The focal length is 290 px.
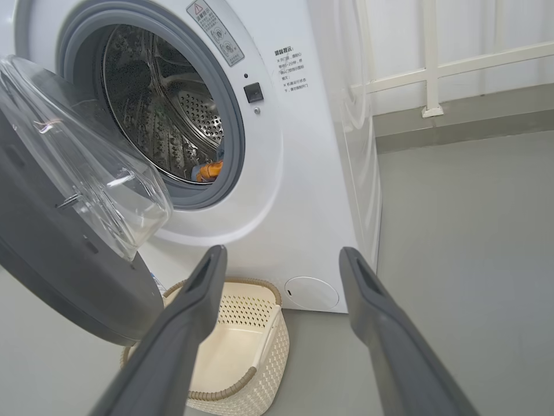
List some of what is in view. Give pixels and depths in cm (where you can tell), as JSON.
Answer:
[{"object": "basket", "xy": [251, 342]}, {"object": "clothes", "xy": [210, 169]}, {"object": "railing", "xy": [483, 57], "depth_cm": 89.0}]

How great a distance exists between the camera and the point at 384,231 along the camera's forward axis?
27.84 inches

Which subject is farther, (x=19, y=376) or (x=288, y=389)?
(x=19, y=376)

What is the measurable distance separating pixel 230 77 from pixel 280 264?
12.25 inches

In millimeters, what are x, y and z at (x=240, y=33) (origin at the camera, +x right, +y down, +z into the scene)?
(-41, -195, 312)

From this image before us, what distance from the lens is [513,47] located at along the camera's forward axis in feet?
2.84

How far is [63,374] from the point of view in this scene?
25.68 inches

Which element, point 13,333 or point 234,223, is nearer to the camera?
point 234,223

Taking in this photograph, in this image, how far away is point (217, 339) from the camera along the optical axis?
60.6 centimetres

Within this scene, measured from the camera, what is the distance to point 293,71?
0.31 m

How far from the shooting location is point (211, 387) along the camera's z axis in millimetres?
520

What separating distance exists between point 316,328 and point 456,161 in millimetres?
669

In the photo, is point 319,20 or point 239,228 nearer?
point 319,20

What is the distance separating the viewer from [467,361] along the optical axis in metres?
0.42

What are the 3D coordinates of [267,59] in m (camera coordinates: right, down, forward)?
(-0.011, -0.163, 0.307)

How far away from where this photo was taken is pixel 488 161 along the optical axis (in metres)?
0.80

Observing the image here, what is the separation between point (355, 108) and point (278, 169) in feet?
0.58

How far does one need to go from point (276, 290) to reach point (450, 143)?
0.81 meters
